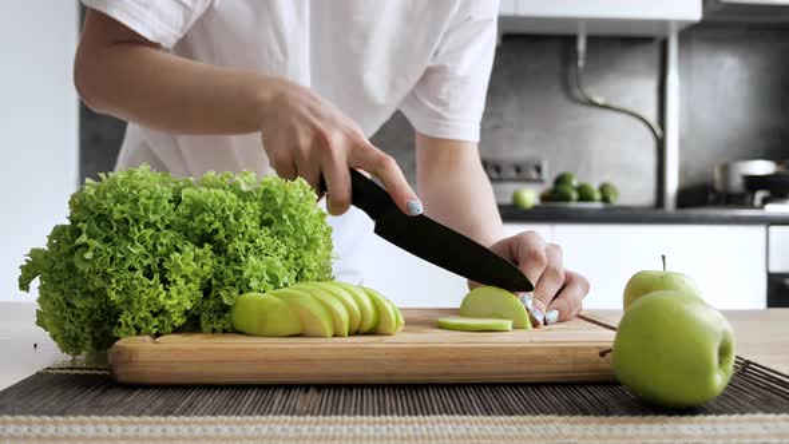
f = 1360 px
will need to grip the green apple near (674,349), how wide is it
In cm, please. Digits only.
7.7

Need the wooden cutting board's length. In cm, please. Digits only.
37.1

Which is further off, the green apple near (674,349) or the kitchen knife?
kitchen knife

